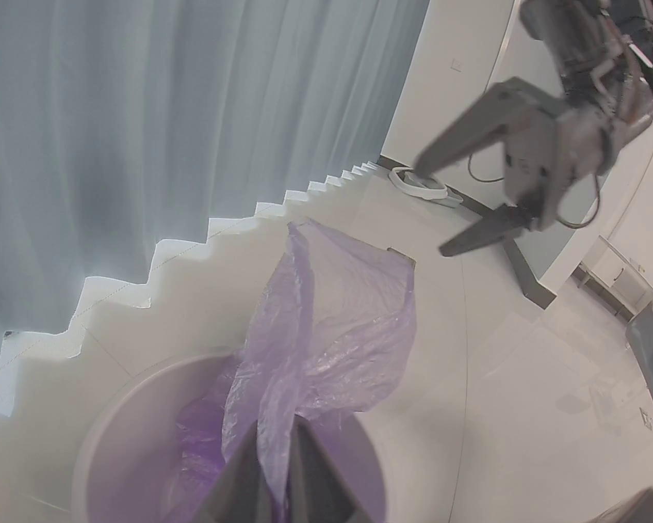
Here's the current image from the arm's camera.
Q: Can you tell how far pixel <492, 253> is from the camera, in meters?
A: 1.42 m.
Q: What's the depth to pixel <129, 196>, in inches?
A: 15 in.
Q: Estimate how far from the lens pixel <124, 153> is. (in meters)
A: 0.33 m.
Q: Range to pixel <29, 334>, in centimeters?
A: 31 cm.
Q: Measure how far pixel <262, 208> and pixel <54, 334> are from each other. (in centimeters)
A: 78 cm.
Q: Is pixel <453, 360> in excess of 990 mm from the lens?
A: Nope.
